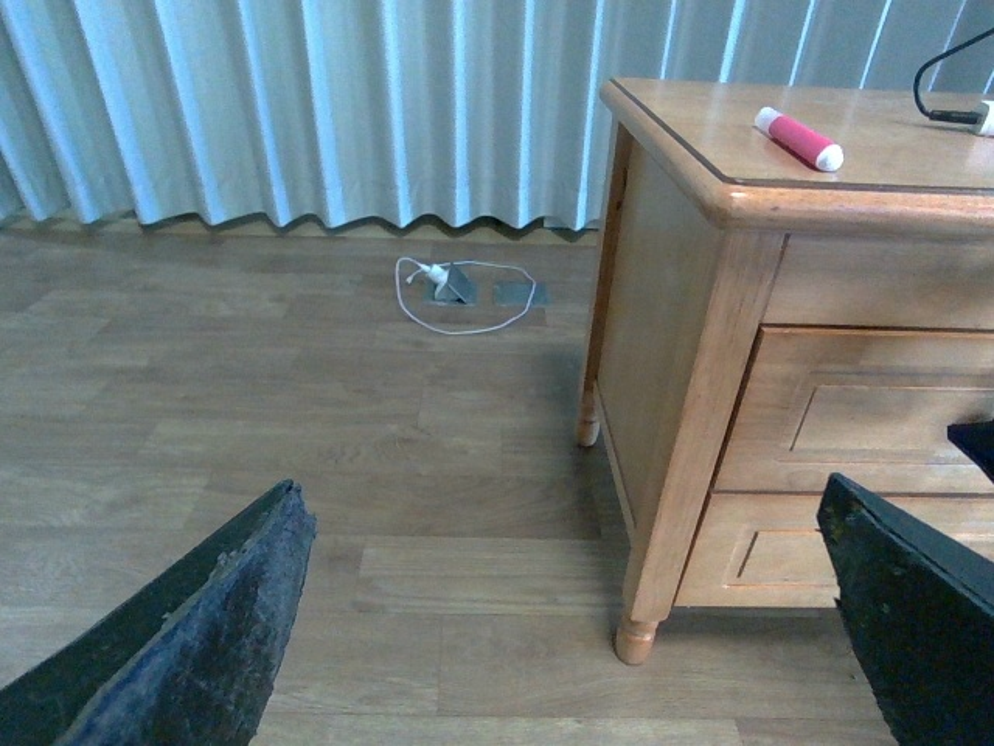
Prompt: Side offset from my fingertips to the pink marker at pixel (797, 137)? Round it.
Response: Right: 19 centimeters

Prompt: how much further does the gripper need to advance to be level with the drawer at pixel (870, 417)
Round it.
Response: 29 centimeters

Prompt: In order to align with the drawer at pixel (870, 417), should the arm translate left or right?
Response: Right

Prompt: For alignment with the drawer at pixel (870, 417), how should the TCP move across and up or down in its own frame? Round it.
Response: Right: 26 centimeters, then down: 18 centimeters

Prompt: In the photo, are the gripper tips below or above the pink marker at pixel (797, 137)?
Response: Below

